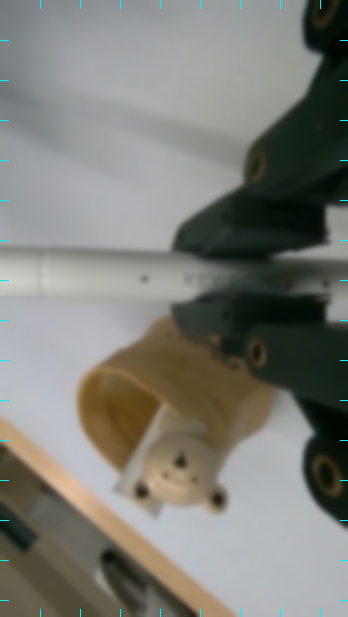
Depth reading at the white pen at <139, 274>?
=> About 8.4cm from the camera.
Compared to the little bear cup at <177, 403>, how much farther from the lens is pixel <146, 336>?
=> Pixel <146, 336> is 4.5cm farther back.
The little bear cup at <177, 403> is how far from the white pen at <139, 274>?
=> ~7.8cm
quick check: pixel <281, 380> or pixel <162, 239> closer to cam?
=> Pixel <281, 380> is nearer.
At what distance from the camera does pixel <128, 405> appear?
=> Pixel <128, 405> sits about 20.2cm away.
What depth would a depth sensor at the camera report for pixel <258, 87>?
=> 15.9cm.
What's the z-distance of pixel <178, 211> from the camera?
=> Looks like 20.1cm.
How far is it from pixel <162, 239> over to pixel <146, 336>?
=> Roughly 6.1cm in a straight line.
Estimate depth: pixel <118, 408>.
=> Looks like 19.8cm.
